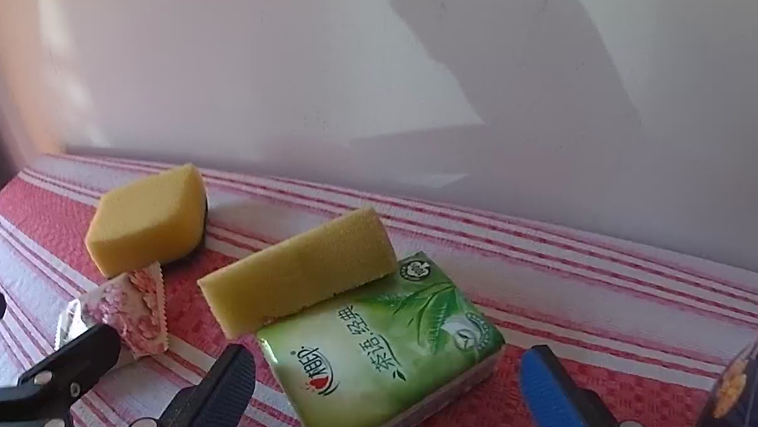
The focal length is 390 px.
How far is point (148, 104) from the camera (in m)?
0.258
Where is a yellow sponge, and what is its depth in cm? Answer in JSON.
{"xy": [348, 252], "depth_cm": 13.2}
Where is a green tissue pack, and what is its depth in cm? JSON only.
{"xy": [373, 360], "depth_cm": 12.0}
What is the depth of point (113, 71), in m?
0.245
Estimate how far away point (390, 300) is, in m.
0.134
